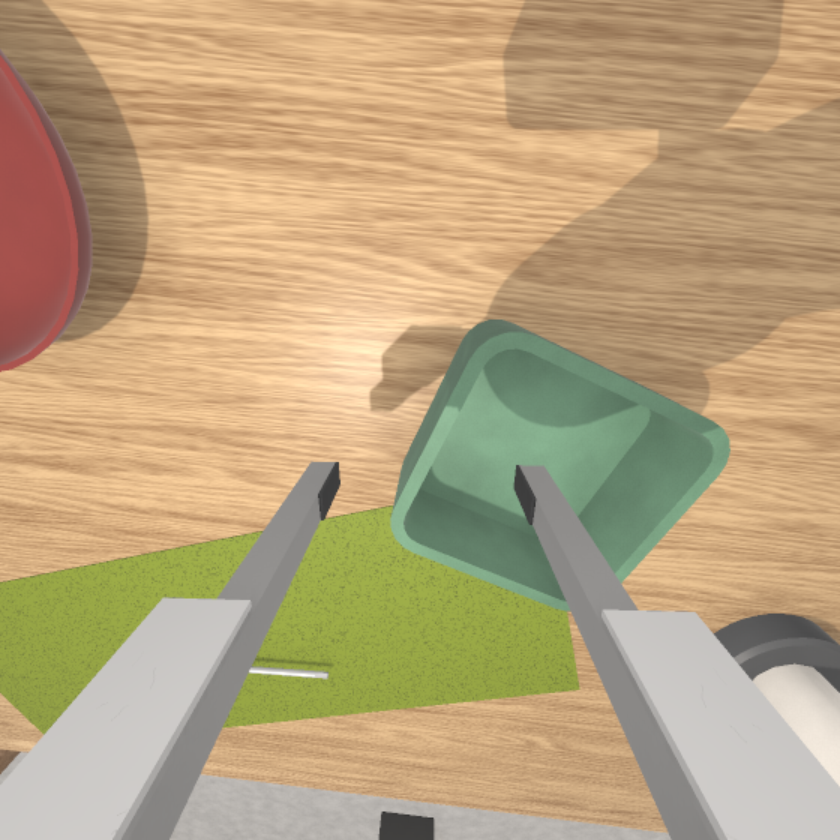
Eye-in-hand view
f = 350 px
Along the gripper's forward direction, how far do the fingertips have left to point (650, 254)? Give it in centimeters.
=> 5.7cm
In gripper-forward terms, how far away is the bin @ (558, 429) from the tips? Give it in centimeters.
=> 5.6cm
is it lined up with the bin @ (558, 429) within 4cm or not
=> no
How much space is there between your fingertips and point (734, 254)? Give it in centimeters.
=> 18.0cm
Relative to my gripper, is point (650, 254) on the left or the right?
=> right
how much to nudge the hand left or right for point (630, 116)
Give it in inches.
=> 3.4in right
